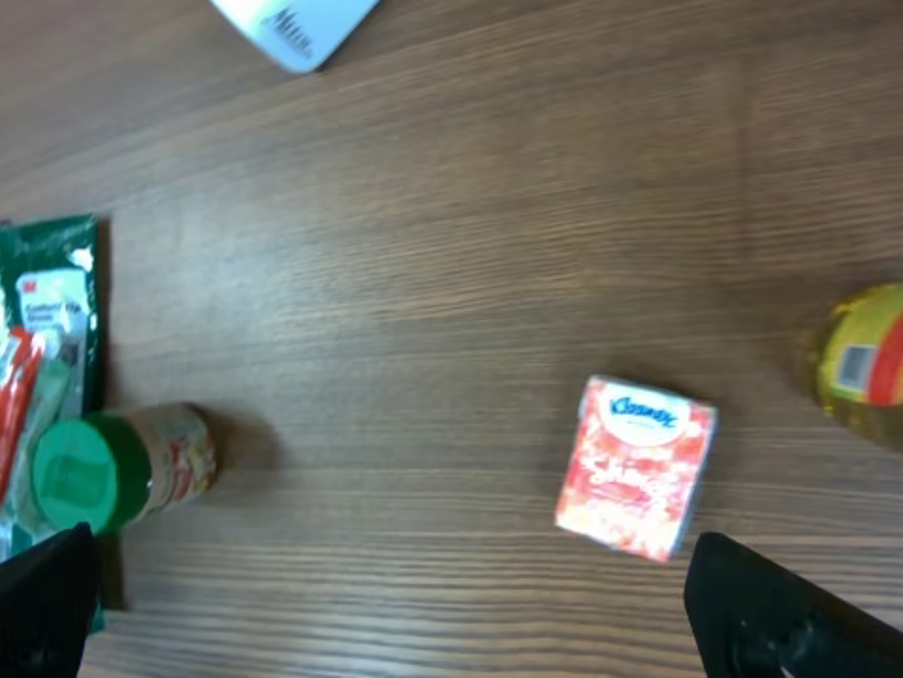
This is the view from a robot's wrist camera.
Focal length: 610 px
Question: If a robot used the bottle at (121,464)'s position as its estimate of where the orange Kleenex tissue pack is, which way would that estimate be off in the image, left or right?
Answer: left

Question: If the picture were reflected across its vertical centre line, is the bottle at (121,464) then to the left or right of the orange Kleenex tissue pack?
Answer: right

